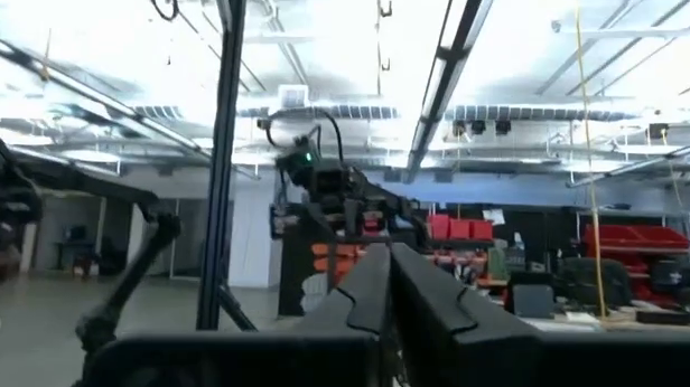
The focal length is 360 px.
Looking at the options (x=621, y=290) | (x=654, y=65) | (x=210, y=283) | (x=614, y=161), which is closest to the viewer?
(x=210, y=283)

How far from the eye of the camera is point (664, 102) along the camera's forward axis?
3.353 m

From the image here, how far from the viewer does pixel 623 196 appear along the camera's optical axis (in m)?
4.008

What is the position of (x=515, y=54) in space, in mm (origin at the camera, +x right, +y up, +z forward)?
(1464, 1193, 3030)

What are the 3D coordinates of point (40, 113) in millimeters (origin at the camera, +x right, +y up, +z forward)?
(-3289, 865, 3898)

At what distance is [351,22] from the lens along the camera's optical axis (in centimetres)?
281.8

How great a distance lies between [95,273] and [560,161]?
571.2 centimetres

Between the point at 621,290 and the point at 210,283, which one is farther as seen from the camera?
the point at 621,290

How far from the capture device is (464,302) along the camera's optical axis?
67 mm

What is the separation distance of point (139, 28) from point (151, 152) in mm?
1924

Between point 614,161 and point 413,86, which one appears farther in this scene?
point 614,161

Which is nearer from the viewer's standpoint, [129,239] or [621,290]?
[621,290]

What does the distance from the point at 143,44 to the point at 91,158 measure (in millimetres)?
2268

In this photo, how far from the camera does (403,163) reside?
4.430 metres

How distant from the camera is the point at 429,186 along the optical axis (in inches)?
172.55

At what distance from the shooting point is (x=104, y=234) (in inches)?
175.45

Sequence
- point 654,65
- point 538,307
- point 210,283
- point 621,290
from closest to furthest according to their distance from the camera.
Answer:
point 210,283, point 538,307, point 621,290, point 654,65

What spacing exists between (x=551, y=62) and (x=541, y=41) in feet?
1.033

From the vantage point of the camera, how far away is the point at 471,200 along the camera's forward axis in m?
4.242

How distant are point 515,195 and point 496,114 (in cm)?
109.2

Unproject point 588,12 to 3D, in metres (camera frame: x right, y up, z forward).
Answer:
(1.809, 1.342, 2.604)

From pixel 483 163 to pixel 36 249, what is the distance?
5605 millimetres

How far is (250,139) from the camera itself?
4.127 metres
